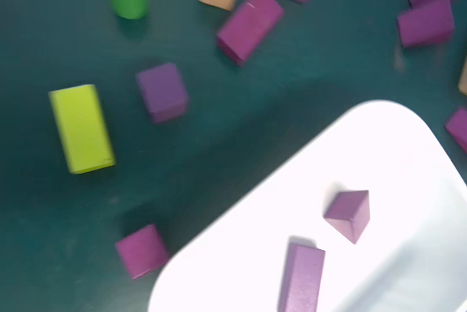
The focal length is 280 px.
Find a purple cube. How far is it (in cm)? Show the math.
Position in the image: (255, 18)
Edges: (233, 12), (264, 37)
Apparent span = √((264 - 233)² + (37 - 12)²) = 40 px
Real span ≈ 3.3 cm
Distance = focal length · real span / apparent span = 280 · 3.3 / 40 = 23.1 cm
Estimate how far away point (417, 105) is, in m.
0.287
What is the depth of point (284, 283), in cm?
25.0
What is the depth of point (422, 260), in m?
0.251
